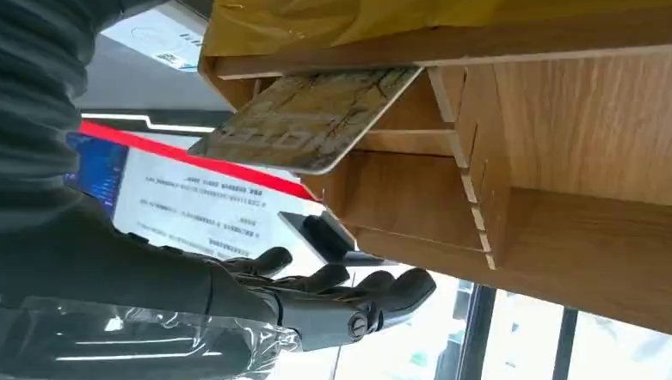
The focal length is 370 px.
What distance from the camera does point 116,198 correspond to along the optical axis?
4.861 m

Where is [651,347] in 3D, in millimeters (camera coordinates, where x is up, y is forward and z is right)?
(-299, 712, 598)

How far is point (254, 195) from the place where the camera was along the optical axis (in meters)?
3.567

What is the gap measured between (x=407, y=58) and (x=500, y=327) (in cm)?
348.2

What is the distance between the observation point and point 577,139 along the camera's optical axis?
165 mm

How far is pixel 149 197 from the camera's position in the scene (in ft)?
14.642

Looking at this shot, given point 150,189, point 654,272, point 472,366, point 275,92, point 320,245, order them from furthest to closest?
point 150,189, point 472,366, point 320,245, point 654,272, point 275,92

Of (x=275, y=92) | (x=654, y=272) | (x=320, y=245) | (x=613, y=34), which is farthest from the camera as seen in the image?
(x=320, y=245)

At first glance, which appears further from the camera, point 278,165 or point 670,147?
point 670,147

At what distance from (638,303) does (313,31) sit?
192 millimetres

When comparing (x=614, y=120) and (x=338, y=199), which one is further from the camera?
(x=338, y=199)

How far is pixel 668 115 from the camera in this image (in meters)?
0.138

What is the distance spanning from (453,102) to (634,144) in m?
0.095

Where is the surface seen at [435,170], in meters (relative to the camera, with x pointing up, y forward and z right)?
(0.012, 0.221, 0.059)

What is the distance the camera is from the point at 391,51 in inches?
4.28

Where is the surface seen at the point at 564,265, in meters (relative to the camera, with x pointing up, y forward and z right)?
(-0.040, 0.196, 0.120)

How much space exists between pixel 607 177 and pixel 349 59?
144mm

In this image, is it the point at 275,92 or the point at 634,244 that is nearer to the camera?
the point at 275,92

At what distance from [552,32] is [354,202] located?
0.172 metres

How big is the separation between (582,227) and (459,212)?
62 mm

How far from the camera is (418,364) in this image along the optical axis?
3379 millimetres

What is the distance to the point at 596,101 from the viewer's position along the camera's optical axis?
0.145 m

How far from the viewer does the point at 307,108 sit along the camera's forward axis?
10.8 cm
